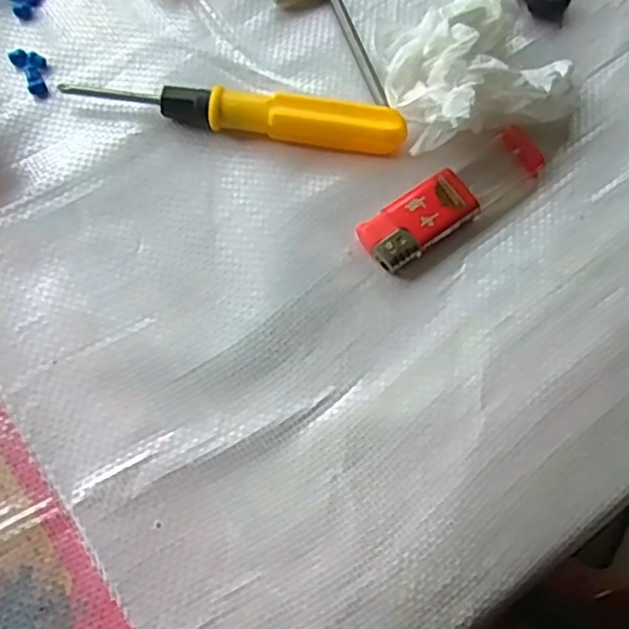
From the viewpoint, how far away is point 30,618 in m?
0.226

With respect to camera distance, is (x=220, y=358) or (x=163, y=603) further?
(x=220, y=358)

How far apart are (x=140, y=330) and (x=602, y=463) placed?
18.0 centimetres

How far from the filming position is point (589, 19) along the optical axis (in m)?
0.306

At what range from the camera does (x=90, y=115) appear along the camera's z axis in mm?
286

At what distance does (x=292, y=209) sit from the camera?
0.900 feet

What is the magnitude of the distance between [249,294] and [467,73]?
0.121m

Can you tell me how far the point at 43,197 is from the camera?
275 millimetres

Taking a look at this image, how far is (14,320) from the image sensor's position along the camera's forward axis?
0.856 ft

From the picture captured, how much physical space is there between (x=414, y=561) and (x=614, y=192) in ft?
0.557

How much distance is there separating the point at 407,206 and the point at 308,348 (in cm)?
6.9

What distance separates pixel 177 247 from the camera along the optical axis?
0.890ft

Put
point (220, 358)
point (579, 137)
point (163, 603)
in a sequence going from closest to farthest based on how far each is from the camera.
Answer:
point (163, 603) < point (220, 358) < point (579, 137)

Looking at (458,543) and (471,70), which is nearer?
(458,543)

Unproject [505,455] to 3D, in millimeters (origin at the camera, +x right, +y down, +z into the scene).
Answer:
(69, 51, 244)

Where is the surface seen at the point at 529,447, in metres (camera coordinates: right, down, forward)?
(0.078, 0.049, 0.245)

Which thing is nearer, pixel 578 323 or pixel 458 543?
pixel 458 543

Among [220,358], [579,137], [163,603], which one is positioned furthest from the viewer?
[579,137]

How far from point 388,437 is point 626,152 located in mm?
159

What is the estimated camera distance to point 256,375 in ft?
0.842

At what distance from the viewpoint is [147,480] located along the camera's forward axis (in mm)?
243

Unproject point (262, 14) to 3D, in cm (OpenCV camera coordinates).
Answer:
(-2.4, -13.8, 30.5)

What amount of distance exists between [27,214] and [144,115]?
0.065 metres
